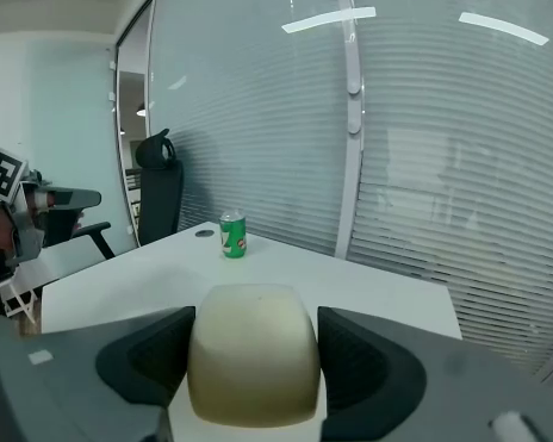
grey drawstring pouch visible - No.
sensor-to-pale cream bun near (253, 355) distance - 61 mm.
